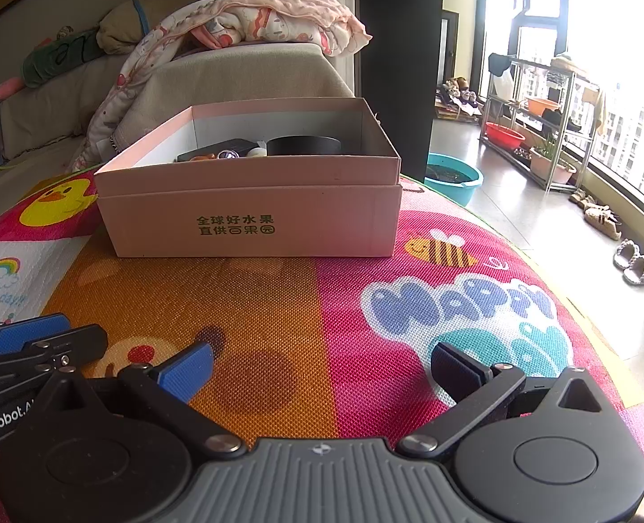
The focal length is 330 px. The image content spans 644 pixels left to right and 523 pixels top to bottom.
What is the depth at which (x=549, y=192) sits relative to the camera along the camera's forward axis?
1.663m

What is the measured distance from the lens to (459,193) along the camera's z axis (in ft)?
4.104

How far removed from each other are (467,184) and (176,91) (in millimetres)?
1151

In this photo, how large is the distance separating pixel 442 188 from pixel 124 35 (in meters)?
1.286

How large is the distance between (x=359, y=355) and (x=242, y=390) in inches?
2.28

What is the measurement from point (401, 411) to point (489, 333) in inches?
2.81

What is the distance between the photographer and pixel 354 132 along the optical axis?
1.114 feet

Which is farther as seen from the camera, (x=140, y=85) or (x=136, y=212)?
(x=140, y=85)

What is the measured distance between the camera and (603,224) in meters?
1.296

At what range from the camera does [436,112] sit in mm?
2768

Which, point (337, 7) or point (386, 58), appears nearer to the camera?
point (337, 7)

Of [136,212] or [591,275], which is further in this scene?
[591,275]

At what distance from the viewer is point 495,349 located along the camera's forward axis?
0.155m

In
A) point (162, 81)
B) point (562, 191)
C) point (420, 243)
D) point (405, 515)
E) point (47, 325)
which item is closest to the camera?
point (405, 515)

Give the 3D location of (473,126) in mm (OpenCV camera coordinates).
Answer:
(1403, -1257, 2696)

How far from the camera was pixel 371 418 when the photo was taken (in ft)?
0.422

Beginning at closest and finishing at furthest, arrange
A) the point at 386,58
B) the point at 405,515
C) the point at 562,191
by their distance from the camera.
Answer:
the point at 405,515 < the point at 386,58 < the point at 562,191

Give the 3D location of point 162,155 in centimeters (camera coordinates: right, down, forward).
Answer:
(-14.9, -9.9, 27.5)

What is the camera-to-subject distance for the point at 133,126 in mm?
390

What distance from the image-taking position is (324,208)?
188 mm

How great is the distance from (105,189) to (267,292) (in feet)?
0.424

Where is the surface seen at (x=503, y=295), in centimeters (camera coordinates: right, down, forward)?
(11.5, 2.1, 18.8)

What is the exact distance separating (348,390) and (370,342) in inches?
1.18
